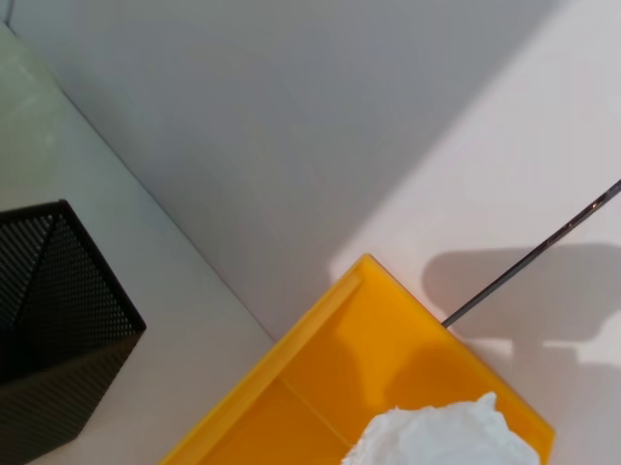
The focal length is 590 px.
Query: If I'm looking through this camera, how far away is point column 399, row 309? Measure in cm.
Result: It's about 34 cm away.
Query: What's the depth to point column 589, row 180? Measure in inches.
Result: Close to 11 in.
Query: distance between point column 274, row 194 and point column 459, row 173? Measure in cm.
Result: Estimated: 12 cm.
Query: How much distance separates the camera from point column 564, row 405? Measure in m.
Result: Roughly 0.31 m.
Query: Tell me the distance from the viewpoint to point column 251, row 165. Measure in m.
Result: Estimated at 0.37 m.
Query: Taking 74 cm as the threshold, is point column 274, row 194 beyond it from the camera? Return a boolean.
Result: False
